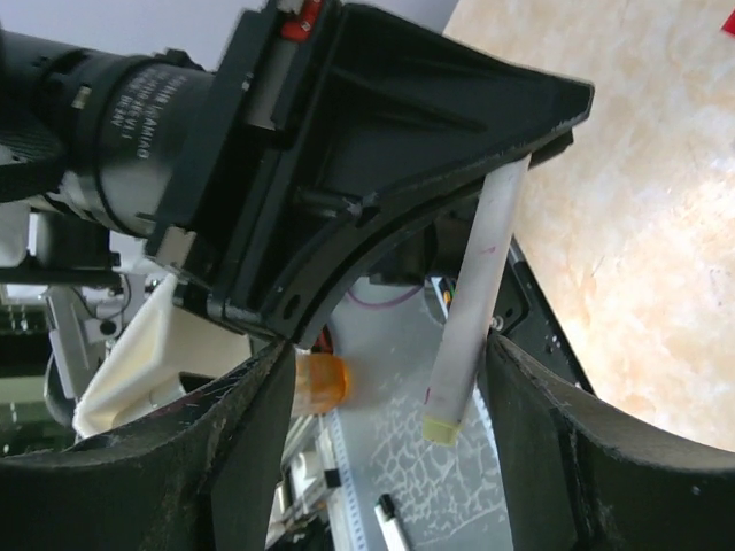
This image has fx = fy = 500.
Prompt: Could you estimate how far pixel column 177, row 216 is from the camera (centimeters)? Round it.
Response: ~13 centimeters

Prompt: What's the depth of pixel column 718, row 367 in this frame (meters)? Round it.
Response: ~0.29 meters

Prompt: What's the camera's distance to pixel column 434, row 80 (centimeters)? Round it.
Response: ~16 centimeters

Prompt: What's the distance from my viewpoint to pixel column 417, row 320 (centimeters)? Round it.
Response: ~60 centimeters

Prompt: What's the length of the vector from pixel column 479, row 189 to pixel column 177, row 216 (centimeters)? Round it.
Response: ~9 centimeters

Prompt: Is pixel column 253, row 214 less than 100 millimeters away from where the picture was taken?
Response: no

